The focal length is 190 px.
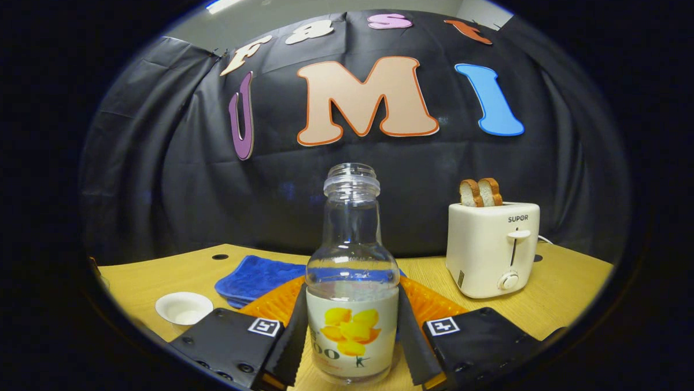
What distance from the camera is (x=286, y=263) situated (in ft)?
1.24

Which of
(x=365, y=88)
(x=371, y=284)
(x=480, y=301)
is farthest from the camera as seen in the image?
(x=365, y=88)

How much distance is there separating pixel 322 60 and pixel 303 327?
0.71 m

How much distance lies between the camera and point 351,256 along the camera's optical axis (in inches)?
4.03

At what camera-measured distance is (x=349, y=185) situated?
11.7 centimetres

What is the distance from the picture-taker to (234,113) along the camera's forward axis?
0.50 meters

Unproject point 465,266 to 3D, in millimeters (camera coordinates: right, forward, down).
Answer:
(188, 228, 128)

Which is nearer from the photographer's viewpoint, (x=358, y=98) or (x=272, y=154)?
(x=358, y=98)

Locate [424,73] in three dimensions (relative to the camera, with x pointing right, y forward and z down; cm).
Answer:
(22.1, 39.0, -40.5)

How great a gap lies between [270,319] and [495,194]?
0.37m

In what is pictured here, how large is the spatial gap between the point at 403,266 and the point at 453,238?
0.15 meters

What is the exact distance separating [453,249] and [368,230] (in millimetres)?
318

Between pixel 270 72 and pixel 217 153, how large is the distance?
398 millimetres

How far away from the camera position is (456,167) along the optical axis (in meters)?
0.40

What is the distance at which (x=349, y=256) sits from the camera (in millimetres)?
102

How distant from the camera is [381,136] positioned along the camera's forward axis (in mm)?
436

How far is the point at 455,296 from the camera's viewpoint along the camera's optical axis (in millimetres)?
233

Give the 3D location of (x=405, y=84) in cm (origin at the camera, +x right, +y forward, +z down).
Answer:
(15.8, 40.3, -34.9)

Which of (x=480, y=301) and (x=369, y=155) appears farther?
(x=369, y=155)

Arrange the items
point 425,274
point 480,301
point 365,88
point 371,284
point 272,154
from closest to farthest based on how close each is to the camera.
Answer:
point 371,284
point 480,301
point 425,274
point 365,88
point 272,154

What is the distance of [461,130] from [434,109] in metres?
0.10

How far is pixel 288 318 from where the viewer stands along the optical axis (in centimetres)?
7.5

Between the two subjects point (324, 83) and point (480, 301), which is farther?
point (324, 83)
